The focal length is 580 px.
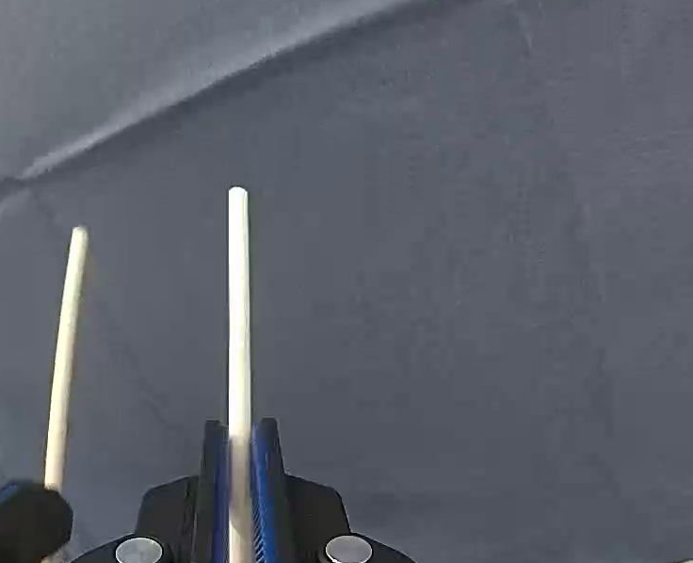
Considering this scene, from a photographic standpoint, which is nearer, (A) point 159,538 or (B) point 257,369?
(A) point 159,538

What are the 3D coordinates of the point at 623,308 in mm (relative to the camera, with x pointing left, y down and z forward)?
(-107, 9, 203)

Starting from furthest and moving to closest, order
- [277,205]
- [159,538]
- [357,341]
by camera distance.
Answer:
[357,341], [277,205], [159,538]

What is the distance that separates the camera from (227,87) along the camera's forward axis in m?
0.194

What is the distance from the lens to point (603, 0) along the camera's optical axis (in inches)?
6.12

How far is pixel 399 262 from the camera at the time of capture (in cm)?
21.4

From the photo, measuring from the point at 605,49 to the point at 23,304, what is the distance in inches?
11.21

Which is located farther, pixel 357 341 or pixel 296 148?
pixel 357 341

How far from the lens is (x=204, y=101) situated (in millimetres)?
197

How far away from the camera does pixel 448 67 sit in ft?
0.581

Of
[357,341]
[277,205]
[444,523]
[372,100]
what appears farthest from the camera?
[444,523]

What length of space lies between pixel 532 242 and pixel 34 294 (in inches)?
9.09

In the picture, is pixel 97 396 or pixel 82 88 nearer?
pixel 82 88

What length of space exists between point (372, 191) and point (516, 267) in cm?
5.9

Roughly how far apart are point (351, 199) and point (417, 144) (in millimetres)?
31

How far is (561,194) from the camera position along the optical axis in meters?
0.189

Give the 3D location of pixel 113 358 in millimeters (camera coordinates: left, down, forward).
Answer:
(114, 38, 269)

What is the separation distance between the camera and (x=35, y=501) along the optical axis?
119mm

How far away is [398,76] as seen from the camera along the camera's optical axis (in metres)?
0.182

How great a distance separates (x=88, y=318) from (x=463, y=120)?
0.194 m

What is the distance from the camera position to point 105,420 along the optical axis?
0.967ft

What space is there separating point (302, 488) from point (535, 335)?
14.5cm

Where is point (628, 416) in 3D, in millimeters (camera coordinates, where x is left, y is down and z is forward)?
(-125, 56, 226)
